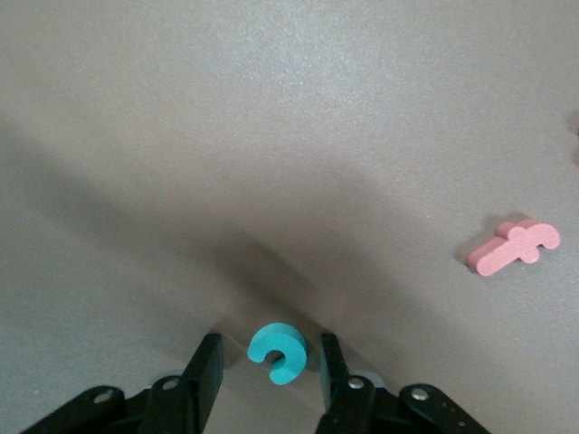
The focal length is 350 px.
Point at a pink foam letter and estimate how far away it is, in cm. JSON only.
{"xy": [514, 246], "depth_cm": 13.1}
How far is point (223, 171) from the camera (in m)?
0.14
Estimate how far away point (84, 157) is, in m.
0.14
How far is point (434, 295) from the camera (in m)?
0.14
